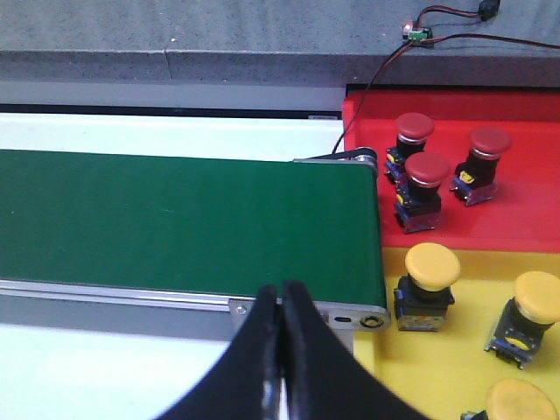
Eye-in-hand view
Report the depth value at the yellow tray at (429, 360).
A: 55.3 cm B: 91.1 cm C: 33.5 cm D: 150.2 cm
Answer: C
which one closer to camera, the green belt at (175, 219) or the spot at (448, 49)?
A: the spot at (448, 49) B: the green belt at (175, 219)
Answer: B
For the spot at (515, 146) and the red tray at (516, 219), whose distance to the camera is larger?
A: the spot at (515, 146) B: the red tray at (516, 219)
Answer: A
